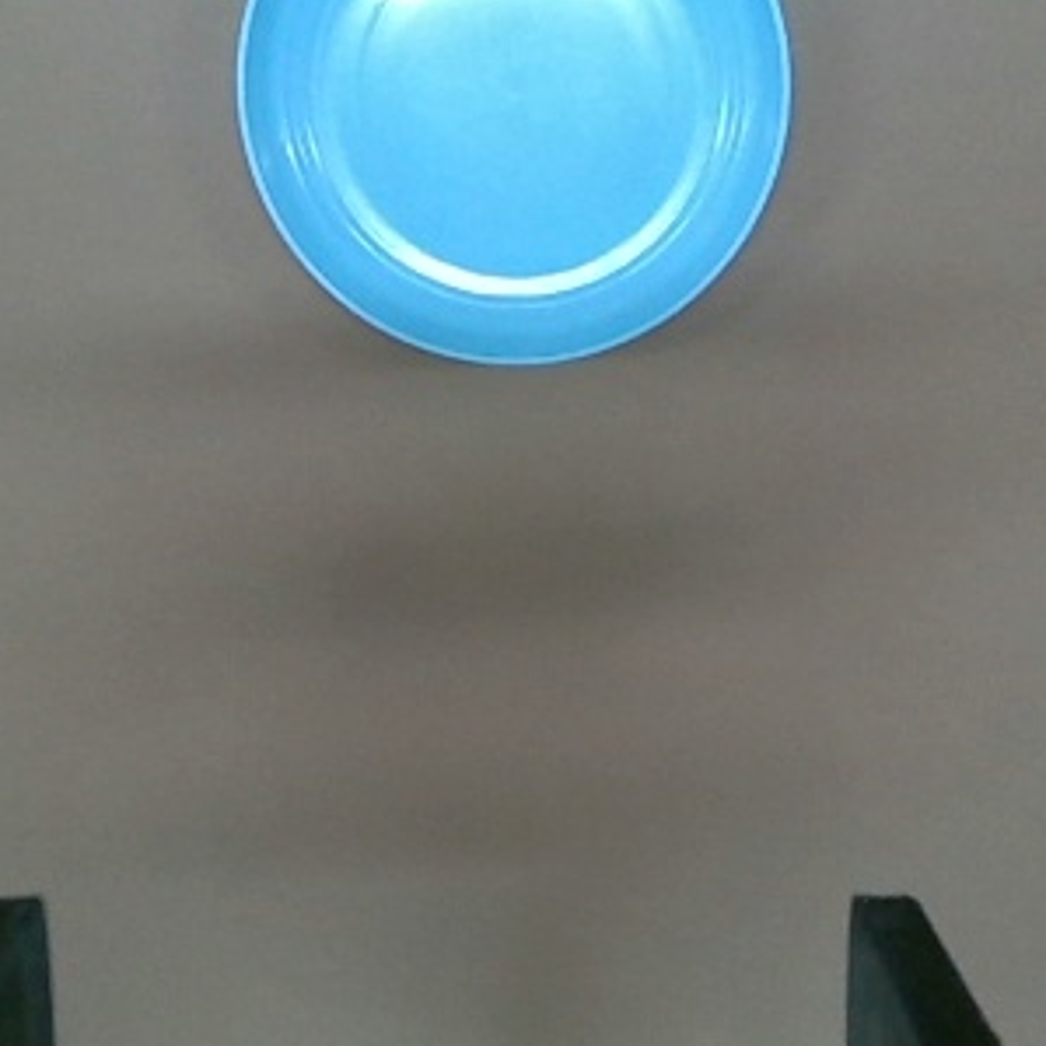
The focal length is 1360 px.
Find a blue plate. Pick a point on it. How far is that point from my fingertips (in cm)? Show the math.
Where the fingertips would meet: pixel (454, 926), depth ≈ 16.4 cm
Blue plate: pixel (516, 68), depth ≈ 49.9 cm
Ahead = object depth - fingertip depth = 49.9 - 16.4 = 33.5 cm
Right of the fingertips ≈ 0.2 cm
Down from the fingertips ≈ -18.9 cm
Straight-line distance = √(ahead² + right² + down²) = √(33.5² + 0.2² + (-18.9)²) = 38.5 cm
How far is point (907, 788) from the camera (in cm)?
59.0
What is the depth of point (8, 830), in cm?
58.6
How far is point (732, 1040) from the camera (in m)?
0.623
